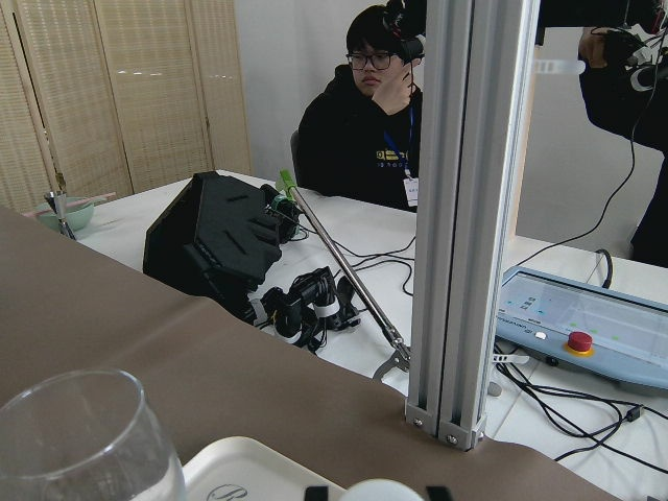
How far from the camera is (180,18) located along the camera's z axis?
202.7 cm

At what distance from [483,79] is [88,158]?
177.1 centimetres

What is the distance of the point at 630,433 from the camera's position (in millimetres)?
561

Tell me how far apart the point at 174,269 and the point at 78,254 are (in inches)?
7.40

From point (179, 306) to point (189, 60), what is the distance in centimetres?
176.8

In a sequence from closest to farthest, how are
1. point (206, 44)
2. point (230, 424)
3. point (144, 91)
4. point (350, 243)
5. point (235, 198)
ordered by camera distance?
point (230, 424), point (235, 198), point (350, 243), point (144, 91), point (206, 44)

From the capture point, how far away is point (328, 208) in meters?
1.282

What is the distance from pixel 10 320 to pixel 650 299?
985 millimetres

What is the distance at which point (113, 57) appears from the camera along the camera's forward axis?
72.47 inches

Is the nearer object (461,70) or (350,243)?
(461,70)

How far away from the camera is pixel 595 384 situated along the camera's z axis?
2.092 ft

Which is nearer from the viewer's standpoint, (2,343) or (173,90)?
(2,343)

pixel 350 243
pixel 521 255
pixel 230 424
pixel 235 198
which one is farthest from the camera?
pixel 350 243

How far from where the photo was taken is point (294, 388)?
1.631ft

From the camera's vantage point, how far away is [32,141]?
1.536 metres

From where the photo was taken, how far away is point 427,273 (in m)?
0.380

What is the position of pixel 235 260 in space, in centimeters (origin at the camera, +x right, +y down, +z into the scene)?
(-15.6, 1.8, 75.5)

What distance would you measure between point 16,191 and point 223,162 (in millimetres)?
1017

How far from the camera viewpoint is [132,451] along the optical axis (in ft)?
0.634

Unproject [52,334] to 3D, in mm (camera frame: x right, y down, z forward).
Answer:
(-352, 107, 601)

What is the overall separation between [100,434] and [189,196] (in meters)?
0.692

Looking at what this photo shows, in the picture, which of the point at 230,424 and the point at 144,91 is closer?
the point at 230,424

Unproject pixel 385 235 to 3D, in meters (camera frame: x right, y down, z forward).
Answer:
(0.116, -0.031, 1.109)
